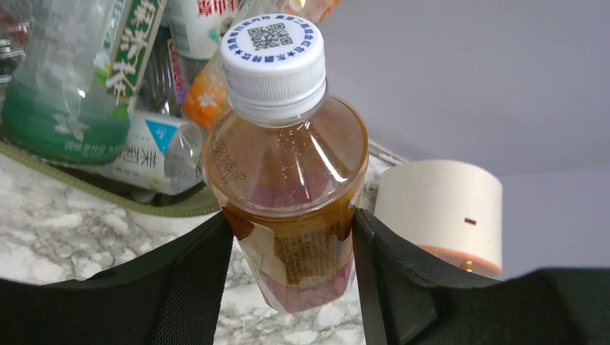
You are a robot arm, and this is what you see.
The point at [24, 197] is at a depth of 15.0 inches.
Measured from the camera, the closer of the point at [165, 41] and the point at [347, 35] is the point at [165, 41].
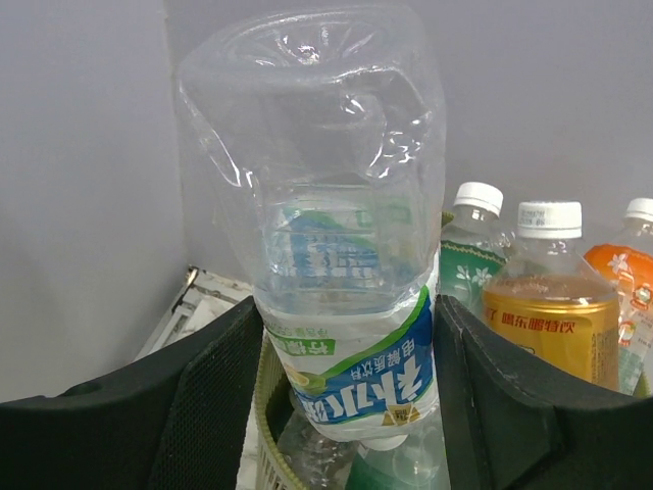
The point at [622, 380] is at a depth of 10.3 inches.
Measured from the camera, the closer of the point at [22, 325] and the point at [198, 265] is the point at [22, 325].
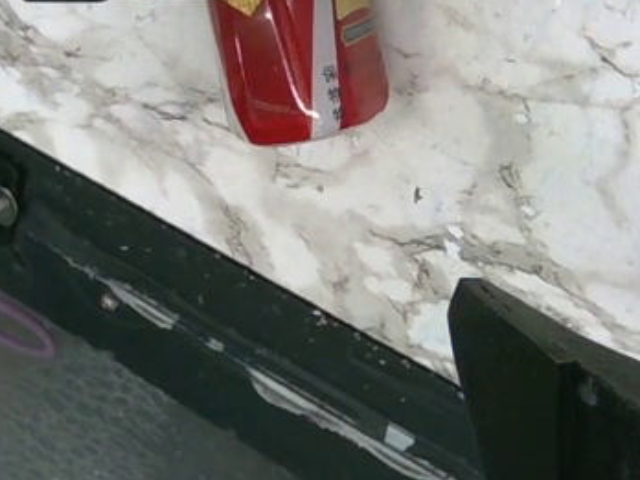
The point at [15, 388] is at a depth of 24.5 inches.
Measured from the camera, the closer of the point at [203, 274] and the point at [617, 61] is the point at [617, 61].
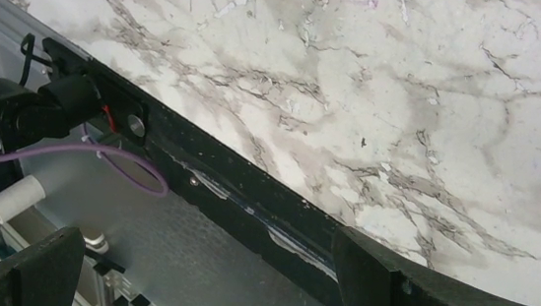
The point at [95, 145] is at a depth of 23.7 inches.
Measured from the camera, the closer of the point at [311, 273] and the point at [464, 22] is the point at [464, 22].
